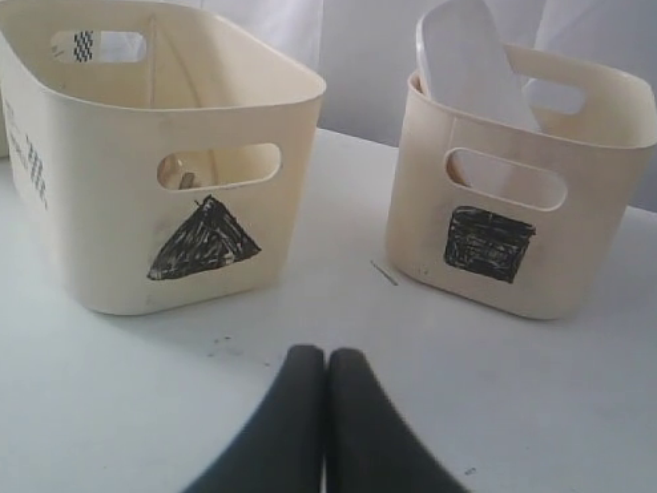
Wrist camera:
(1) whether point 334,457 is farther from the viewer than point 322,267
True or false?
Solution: false
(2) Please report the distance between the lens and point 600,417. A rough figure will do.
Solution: 417 millimetres
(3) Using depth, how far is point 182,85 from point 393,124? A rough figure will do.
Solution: 310 millimetres
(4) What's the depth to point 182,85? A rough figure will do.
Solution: 593 millimetres
